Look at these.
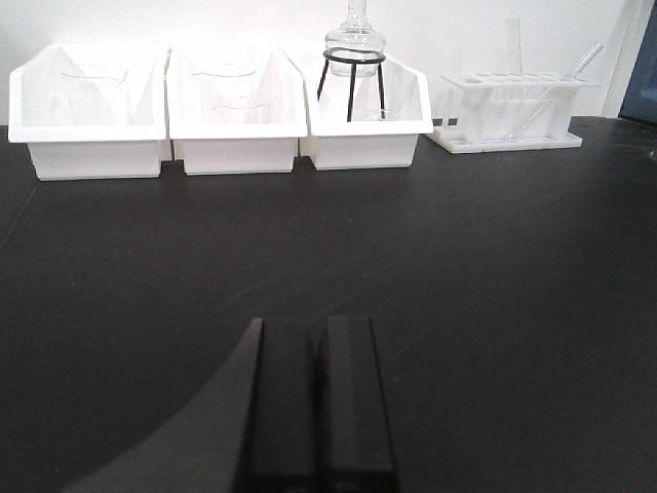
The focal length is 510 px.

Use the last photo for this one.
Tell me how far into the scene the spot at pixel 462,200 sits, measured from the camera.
around 582 millimeters
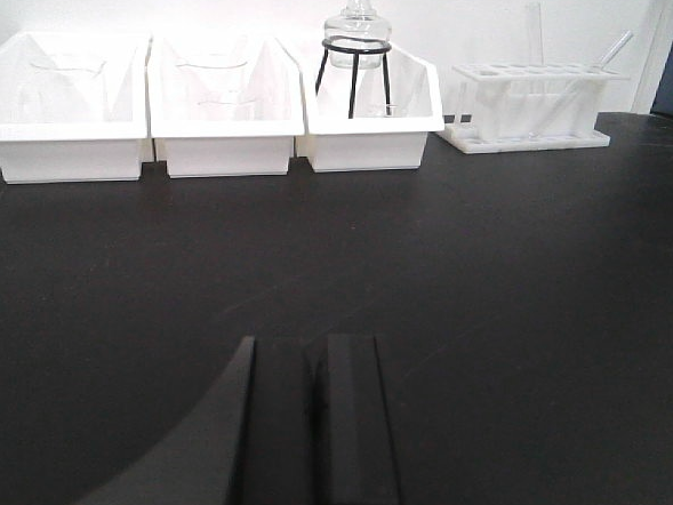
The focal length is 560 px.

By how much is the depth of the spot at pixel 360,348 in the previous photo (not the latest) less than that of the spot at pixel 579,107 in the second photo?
665 millimeters
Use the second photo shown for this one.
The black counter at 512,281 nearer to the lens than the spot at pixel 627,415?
no
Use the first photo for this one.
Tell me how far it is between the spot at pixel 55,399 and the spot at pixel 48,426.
around 21 millimeters
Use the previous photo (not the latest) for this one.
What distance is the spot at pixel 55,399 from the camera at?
around 305 millimeters
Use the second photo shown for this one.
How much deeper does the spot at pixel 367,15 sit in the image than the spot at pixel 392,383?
around 268 millimeters
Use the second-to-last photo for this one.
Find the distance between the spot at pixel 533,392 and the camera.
around 329 millimeters
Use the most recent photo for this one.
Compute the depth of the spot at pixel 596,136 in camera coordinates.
around 781 millimeters
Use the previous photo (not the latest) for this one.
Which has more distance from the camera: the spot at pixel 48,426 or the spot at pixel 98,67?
the spot at pixel 98,67
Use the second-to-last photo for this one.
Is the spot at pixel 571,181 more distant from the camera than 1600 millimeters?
no
